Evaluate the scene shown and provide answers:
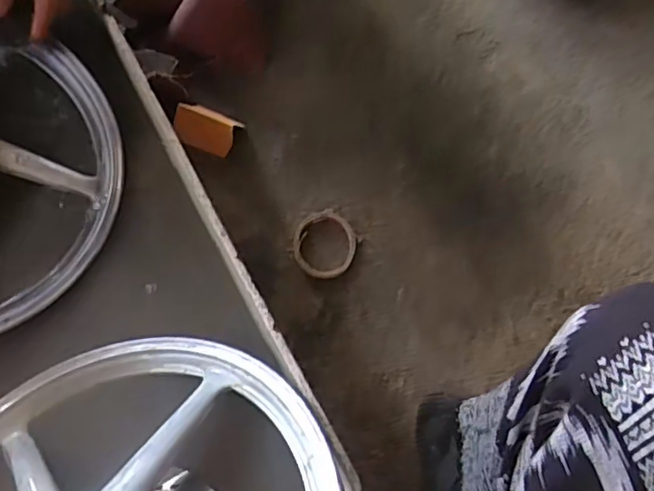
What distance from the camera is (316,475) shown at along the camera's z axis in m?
0.519

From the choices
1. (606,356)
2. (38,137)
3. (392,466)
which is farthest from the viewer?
(38,137)

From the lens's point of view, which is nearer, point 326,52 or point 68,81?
point 68,81

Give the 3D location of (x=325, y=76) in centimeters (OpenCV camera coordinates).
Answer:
(-0.2, -24.6, 82.7)

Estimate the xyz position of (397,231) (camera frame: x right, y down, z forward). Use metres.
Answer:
(0.093, -0.019, 0.753)

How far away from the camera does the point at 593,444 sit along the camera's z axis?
0.271 metres

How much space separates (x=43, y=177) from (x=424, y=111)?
0.520 m

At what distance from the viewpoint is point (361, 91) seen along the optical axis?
2.724 feet

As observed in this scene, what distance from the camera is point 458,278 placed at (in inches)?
28.86

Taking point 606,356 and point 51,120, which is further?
point 51,120

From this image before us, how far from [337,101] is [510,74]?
27.0 cm

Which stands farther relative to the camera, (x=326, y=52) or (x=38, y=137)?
(x=326, y=52)

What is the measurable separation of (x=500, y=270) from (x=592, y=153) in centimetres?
22.6

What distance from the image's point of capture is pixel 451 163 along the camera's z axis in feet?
2.616

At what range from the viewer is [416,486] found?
0.645m

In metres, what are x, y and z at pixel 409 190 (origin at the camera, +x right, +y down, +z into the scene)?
(0.114, -0.075, 0.781)

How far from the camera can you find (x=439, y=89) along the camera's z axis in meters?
0.847

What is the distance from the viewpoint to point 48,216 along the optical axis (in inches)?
27.93

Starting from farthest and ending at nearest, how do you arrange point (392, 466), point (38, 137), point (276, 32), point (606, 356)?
point (276, 32) > point (38, 137) > point (392, 466) > point (606, 356)

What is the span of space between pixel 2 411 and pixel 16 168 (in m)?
0.285

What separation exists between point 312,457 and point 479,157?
48.2 centimetres

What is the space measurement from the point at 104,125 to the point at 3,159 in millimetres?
125

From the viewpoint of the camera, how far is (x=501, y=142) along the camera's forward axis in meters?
0.817
